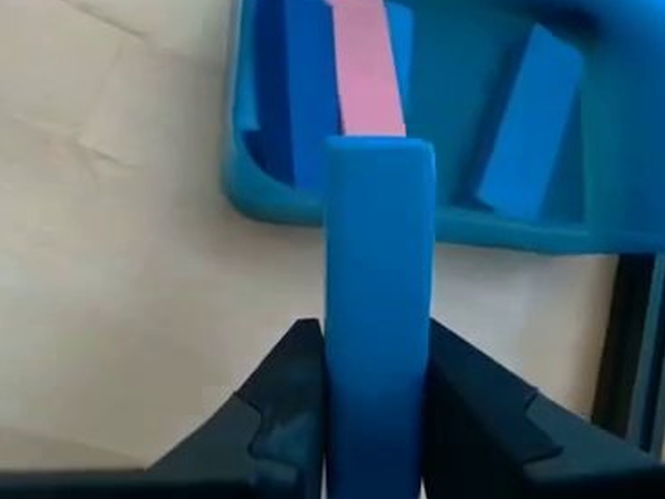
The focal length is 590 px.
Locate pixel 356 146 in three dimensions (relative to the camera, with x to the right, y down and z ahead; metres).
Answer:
(0.003, -0.014, 0.081)

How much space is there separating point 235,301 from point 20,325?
0.07 m

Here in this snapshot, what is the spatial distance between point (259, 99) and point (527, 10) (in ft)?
0.47

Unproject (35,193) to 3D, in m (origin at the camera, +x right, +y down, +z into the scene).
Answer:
(-0.101, -0.019, 0.198)

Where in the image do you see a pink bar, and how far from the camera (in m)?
(363, 61), 0.214 m

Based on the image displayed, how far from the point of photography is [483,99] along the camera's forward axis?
10.22 inches

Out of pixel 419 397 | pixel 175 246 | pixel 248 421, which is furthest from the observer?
pixel 175 246

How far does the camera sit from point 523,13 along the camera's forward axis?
26.7cm

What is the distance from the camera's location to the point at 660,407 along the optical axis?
0.25 metres

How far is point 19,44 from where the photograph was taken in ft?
0.67

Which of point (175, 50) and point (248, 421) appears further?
point (175, 50)

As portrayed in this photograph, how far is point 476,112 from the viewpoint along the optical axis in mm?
257

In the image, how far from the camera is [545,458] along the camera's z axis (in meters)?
0.06

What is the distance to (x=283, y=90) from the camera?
198 mm

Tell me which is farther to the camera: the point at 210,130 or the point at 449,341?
the point at 210,130

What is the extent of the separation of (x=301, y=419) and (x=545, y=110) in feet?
0.75

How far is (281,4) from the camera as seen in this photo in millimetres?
203

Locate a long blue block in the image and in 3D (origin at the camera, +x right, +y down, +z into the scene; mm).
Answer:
[378, 266], at (6, 2, 83)

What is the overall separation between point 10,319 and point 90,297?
1.00 inches
